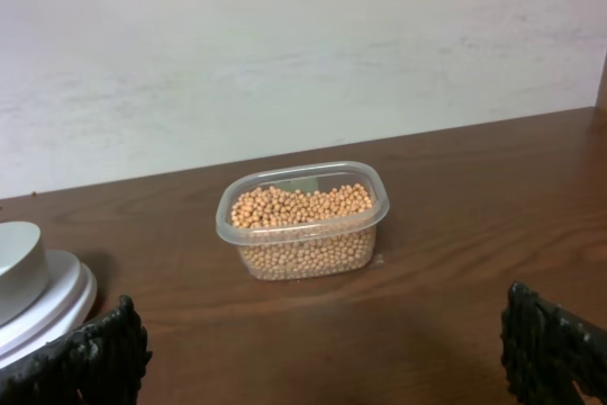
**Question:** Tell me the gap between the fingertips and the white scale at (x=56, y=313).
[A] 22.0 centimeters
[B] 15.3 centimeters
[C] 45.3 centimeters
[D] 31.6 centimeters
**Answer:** [D] 31.6 centimeters

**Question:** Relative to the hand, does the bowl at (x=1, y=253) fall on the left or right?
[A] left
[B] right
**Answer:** [A] left

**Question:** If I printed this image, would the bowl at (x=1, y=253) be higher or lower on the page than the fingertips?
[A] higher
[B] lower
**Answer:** [A] higher

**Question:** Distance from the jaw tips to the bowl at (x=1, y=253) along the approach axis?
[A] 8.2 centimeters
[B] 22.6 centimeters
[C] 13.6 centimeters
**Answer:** [B] 22.6 centimeters

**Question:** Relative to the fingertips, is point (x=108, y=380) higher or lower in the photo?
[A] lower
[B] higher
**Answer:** [A] lower

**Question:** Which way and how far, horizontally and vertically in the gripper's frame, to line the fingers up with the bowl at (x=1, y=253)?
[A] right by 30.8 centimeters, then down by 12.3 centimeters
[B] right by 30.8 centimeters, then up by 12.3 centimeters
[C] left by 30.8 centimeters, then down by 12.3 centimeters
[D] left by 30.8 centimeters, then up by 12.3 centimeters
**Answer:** [C] left by 30.8 centimeters, then down by 12.3 centimeters

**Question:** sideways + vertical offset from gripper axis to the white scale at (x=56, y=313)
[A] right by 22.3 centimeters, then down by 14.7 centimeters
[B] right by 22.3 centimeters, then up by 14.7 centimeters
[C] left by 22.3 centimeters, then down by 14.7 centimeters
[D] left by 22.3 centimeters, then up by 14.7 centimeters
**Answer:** [C] left by 22.3 centimeters, then down by 14.7 centimeters

